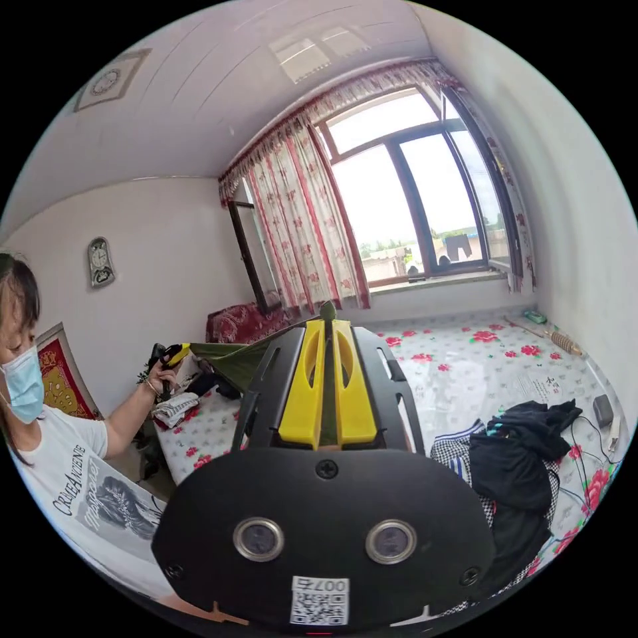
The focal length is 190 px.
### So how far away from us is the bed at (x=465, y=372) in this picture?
0.72 m.

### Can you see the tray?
Nope.

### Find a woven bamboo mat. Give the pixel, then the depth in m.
No woven bamboo mat in this image.

